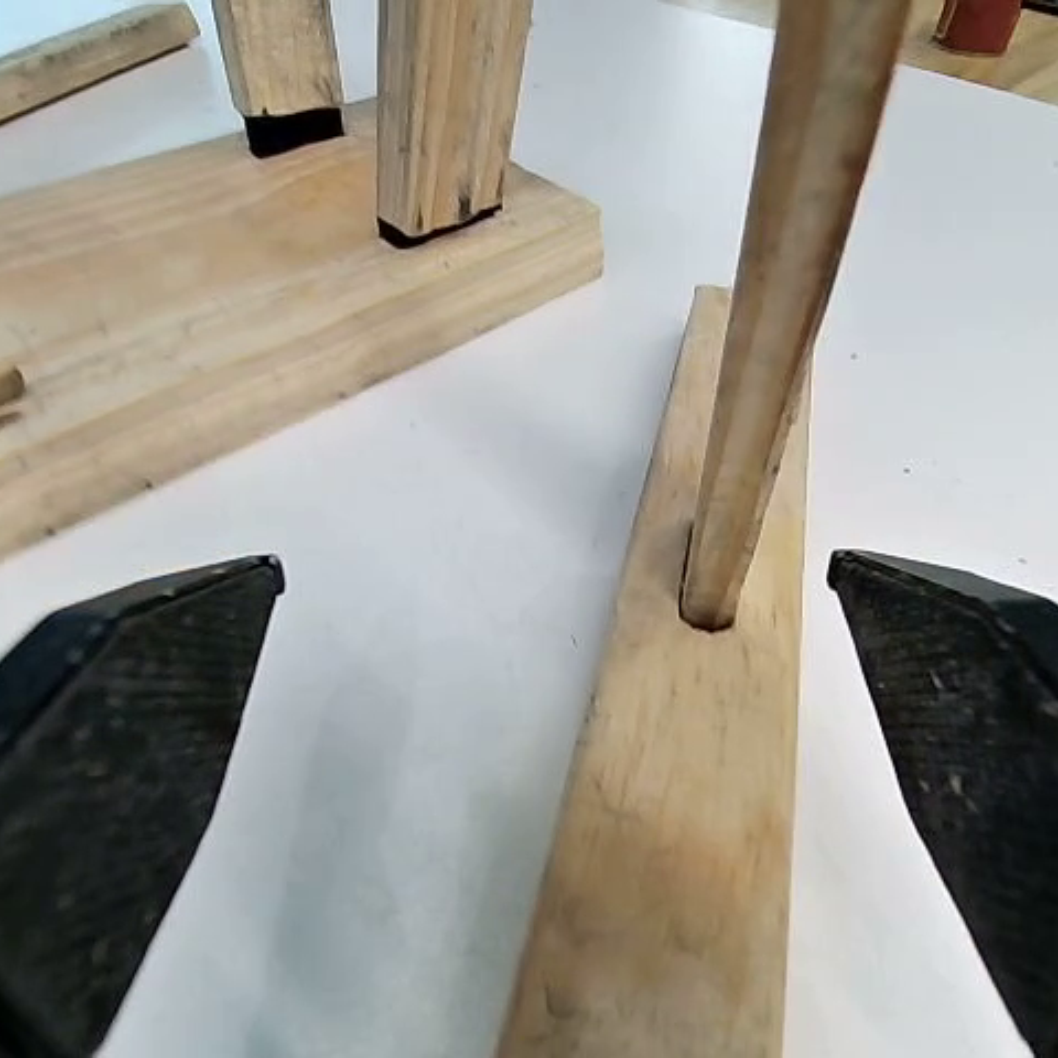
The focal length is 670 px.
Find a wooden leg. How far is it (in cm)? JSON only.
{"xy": [452, 54], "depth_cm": 17.5}
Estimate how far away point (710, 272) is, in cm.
25.0
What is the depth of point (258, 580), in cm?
9.3
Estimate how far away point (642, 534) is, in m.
0.139
